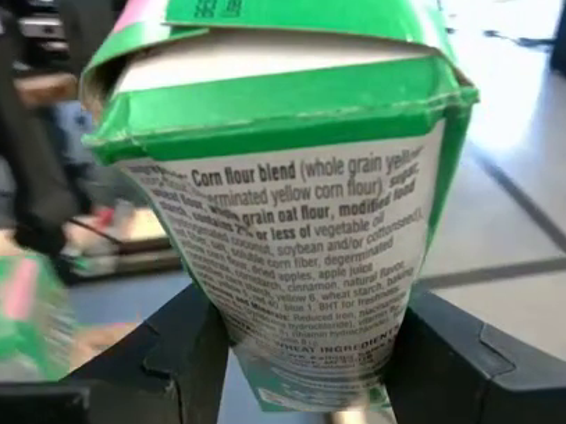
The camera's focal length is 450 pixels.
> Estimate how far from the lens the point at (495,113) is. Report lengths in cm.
I'd say 314.1 centimeters.
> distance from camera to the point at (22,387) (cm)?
It's 3.5 centimeters away.
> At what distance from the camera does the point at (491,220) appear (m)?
About 2.186 meters from the camera.
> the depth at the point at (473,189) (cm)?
I'd say 241.3 centimeters.
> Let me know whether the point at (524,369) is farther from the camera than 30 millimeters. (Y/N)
Y
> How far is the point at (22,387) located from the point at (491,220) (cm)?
Looks like 237.5 centimeters.
